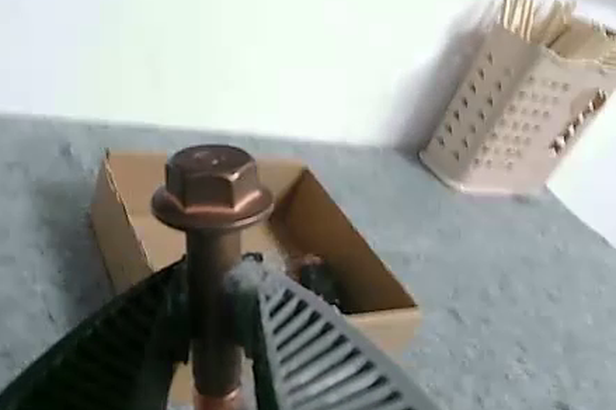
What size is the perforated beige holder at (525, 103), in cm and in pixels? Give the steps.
True size ≈ 14.8 cm
Opposite edges: (478, 193), (556, 55)
Apparent size = √((556 − 478)² + (193 − 55)²) = 159 px
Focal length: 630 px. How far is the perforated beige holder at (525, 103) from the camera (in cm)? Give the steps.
Distance from the camera = focal length × true size ÷ apparent size = 630 × 14.8 ÷ 159 = 58.6 cm
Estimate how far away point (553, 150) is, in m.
0.625
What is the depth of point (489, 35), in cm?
59.2
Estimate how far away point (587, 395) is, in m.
0.415
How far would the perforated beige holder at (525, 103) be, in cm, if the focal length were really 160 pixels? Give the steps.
Distance from the camera = focal length × true size ÷ apparent size = 160 × 14.8 ÷ 159 = 14.9 cm
